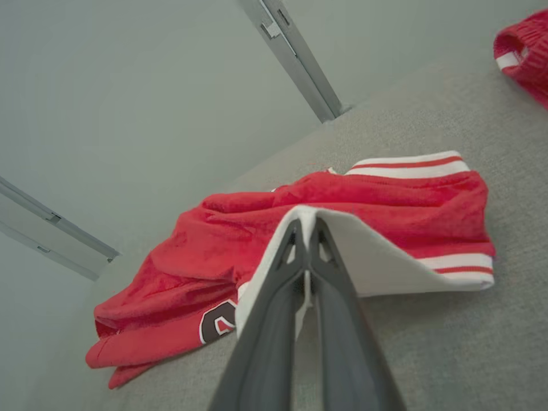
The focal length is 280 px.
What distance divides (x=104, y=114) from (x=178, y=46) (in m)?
0.287

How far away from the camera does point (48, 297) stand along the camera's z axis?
91.8 cm

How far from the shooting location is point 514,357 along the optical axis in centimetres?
11.4

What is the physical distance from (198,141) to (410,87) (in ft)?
1.960

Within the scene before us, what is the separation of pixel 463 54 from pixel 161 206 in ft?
2.942

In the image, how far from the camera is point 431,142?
0.224 m

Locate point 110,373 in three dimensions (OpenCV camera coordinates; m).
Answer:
(-0.181, 0.186, 0.320)

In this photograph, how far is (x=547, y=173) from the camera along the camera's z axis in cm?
14.8

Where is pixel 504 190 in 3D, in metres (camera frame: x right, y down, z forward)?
(0.141, -0.009, 0.159)

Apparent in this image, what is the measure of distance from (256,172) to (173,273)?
0.215m

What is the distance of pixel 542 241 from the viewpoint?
0.131 m

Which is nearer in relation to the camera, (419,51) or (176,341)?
(176,341)

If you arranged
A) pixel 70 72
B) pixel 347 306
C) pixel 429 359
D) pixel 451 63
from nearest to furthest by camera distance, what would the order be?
pixel 347 306 < pixel 429 359 < pixel 451 63 < pixel 70 72

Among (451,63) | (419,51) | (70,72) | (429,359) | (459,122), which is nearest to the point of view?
(429,359)

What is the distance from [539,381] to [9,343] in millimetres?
1137

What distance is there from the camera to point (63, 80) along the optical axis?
2.329 feet

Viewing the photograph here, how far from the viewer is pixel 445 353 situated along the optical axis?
0.132 m

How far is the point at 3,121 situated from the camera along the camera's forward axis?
2.615ft

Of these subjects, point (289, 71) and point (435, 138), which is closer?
point (435, 138)

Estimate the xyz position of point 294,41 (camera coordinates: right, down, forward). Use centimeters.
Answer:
(4.5, -35.9, 60.8)

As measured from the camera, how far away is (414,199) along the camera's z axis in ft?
0.490

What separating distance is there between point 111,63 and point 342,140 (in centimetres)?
63.1
